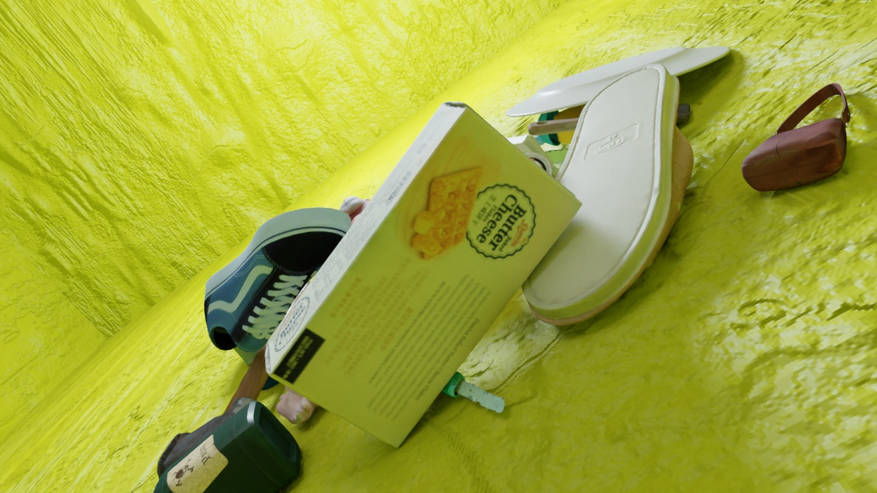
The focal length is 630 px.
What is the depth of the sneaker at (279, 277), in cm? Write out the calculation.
Edge pixels: (324, 207), (220, 350)
Real span across the line of sight ≈ 17.5 cm
Span in the image = √((324 − 220)² + (350 − 207)²) = 177 px
Distance = focal length × real span / span in the image = 630 × 17.5 / 177 = 62.3 cm
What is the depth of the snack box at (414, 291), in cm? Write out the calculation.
Edge pixels: (517, 148), (322, 407)
Real span across the line of sight ≈ 21.7 cm
Span in the image = √((517 − 322)² + (407 − 148)²) = 324 px
Distance = focal length × real span / span in the image = 630 × 21.7 / 324 = 42.2 cm
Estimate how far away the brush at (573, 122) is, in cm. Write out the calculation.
Edge pixels: (528, 127), (690, 112)
Real span across the line of sight ≈ 15.3 cm
Span in the image = √((690 − 528)² + (127 − 112)²) = 163 px
Distance = focal length × real span / span in the image = 630 × 15.3 / 163 = 59.1 cm
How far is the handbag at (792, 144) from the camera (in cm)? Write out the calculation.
Edge pixels: (750, 186), (845, 95)
Real span across the line of sight ≈ 8.4 cm
Span in the image = √((845 − 750)² + (186 − 95)²) = 132 px
Distance = focal length × real span / span in the image = 630 × 8.4 / 132 = 40.1 cm
